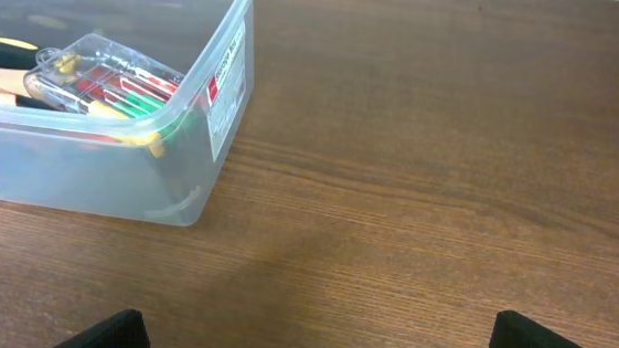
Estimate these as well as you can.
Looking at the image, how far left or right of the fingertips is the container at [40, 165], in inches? Left: 6.1 inches
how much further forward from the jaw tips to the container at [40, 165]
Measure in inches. Around 4.5 inches
